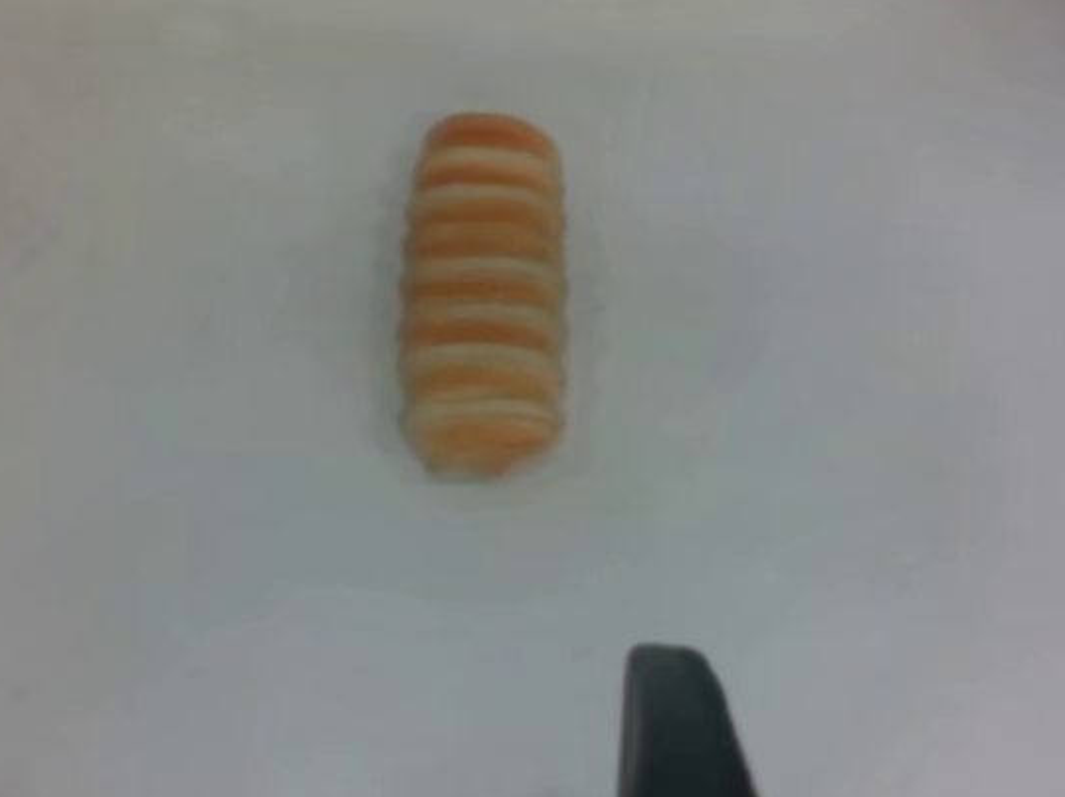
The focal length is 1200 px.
**How wide do my fingers need to spread to hold the bread? A rough figure will do.**
6 cm

**What is the longest dimension of the bread? A rough figure will do.**
14 cm

**depth from camera for the bread
A rough figure will do.**
44 cm

